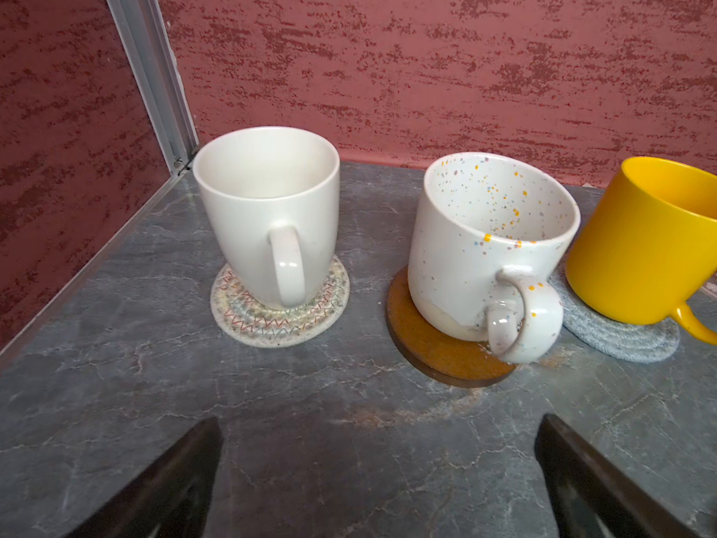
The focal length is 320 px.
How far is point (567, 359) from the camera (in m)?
0.24
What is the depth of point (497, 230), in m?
0.25
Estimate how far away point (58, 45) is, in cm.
27.9
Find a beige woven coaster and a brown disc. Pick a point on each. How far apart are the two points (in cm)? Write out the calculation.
Beige woven coaster: at (241, 321), depth ≈ 23.0 cm
Brown disc: at (432, 348), depth ≈ 22.0 cm
Gap across the image ≈ 13.6 cm
Depth gap = 23.0 - 22.0 = 1.0 cm
Straight-line distance = sqrt(gap across the image^2 + depth gap^2) = sqrt(13.6^2 + 1.0^2) = 13.6 cm
